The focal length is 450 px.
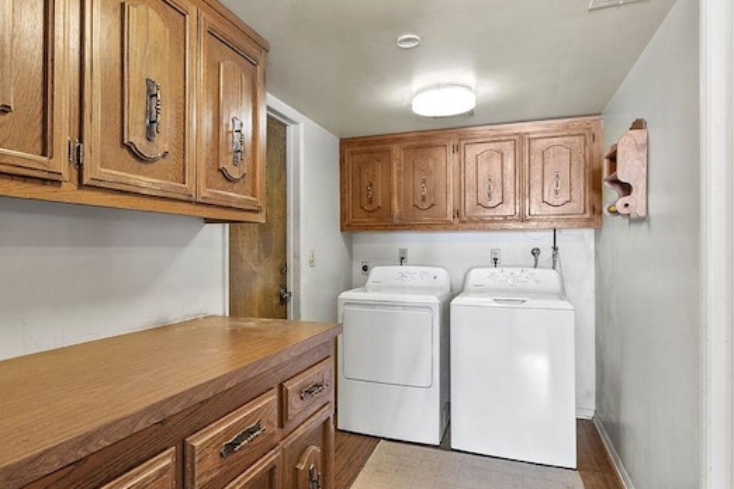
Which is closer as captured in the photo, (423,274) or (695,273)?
(695,273)

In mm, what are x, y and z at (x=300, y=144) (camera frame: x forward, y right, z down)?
(2978, -452, -665)

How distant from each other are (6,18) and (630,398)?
280 centimetres

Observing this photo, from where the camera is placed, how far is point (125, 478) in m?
0.80

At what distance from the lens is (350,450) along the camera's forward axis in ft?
9.04

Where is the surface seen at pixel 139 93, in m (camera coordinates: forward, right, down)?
(1.26, -0.66, -0.44)

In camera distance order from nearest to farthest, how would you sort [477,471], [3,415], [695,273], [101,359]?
[3,415], [101,359], [695,273], [477,471]

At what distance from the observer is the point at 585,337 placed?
3.40 m

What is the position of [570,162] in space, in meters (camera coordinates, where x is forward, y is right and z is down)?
(3.16, 1.36, -0.55)

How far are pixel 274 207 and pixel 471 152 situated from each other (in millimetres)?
1492

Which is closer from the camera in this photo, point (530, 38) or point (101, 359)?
point (101, 359)

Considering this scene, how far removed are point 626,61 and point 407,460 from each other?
2404 millimetres

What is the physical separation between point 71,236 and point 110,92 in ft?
1.65

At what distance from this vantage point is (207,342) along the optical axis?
1.45 metres

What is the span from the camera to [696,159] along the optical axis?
1.51 m

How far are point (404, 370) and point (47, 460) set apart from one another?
2.45m

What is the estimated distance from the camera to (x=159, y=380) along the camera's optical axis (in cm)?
102

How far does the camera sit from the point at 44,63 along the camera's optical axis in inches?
39.2

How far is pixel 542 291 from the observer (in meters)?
3.26

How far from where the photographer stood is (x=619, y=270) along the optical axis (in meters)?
2.61

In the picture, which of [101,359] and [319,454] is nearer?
[101,359]

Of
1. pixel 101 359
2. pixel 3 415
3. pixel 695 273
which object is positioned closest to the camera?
pixel 3 415

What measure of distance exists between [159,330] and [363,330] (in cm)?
162
